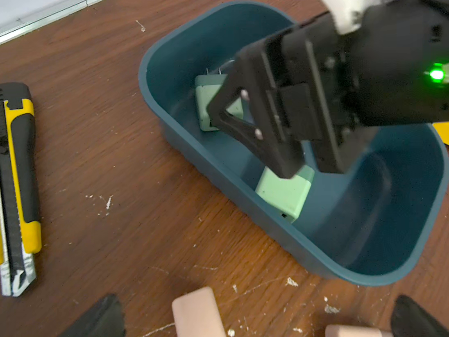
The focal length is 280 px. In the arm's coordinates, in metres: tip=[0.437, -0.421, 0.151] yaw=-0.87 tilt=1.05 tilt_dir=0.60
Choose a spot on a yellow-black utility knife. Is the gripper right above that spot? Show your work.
Yellow-black utility knife: at (2, 138)
Spot straight below the gripper: (220, 318)
Gap right in the picture ≈ -0.179 m
Gap up in the picture ≈ 0.110 m
Picture right, in the arm's axes = (cos(yaw), sin(yaw)) = (cos(-0.87), sin(-0.87)) = (0.645, -0.764)
Picture up, in the arm's axes = (-sin(yaw), cos(yaw)) = (0.764, 0.645)
Move = gap right * picture right + gap up * picture up = -0.179 * (0.645, -0.764) + 0.110 * (0.764, 0.645) = (-0.031, 0.208) m
Target = tip + move = (0.437, -0.421) + (-0.031, 0.208) = (0.406, -0.213) m
Distance to move = sqrt((-0.031)^2 + 0.208^2) = 0.210 m
Lined up (within 0.02 m)? 0.210 >= 0.02, so no
